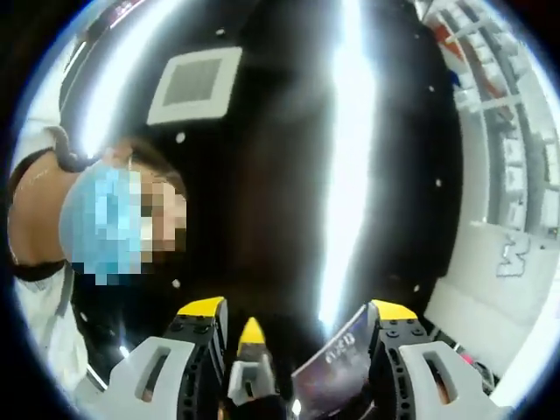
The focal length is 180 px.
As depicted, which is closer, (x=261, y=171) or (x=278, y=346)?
(x=261, y=171)

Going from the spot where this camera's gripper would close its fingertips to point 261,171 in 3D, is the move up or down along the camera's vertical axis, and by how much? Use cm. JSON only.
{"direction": "up", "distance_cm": 48.6}

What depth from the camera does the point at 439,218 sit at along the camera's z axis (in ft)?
7.021

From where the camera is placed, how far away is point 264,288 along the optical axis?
6.047 ft

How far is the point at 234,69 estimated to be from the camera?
137.5 centimetres

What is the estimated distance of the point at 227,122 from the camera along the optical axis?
1.537m

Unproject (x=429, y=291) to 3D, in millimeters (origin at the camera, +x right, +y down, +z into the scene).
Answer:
(2265, 1223, 2311)

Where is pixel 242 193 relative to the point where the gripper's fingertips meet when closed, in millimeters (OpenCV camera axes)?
(-476, -283, 1543)

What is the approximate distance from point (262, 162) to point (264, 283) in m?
1.203

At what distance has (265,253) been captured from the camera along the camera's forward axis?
1.787 m

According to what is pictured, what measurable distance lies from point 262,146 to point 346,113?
3.123 ft

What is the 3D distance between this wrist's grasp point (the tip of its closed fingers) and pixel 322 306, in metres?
2.123

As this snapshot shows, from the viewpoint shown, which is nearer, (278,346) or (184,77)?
(184,77)

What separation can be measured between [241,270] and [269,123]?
147.6cm

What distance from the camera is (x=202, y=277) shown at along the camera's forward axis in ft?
5.577

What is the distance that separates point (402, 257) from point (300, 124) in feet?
6.727

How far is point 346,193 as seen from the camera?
5.877ft

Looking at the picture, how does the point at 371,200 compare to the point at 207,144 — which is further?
the point at 371,200

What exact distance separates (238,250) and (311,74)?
6.682 ft

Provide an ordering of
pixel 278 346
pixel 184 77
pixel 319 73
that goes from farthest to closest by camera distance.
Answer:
pixel 278 346 > pixel 319 73 > pixel 184 77

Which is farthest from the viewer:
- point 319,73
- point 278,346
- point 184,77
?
point 278,346

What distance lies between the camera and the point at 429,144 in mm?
1958

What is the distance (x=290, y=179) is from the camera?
1.716 metres

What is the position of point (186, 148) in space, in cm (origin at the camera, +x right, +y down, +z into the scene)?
(-102.4, -67.7, 149.1)

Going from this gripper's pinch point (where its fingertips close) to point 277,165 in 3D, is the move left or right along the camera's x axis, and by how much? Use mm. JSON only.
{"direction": "left", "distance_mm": 153}

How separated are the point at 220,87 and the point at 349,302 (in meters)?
2.812

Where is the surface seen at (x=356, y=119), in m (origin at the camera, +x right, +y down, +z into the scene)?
(0.678, -1.059, 1.707)
